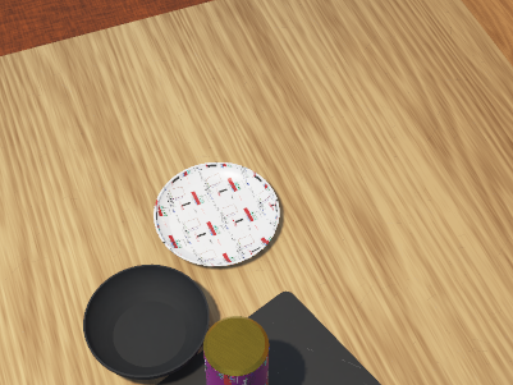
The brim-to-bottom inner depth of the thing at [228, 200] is 14 mm.
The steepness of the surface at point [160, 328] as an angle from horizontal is 0 degrees.
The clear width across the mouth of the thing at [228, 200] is 152 mm.
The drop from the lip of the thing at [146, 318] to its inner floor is 36 mm.
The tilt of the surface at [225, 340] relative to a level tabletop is 0 degrees.
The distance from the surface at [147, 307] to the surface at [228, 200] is 180 mm.
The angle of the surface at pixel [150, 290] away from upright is 51 degrees.
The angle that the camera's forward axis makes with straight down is 36 degrees.
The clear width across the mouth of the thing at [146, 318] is 137 mm.
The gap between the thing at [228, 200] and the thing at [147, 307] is 31 mm.
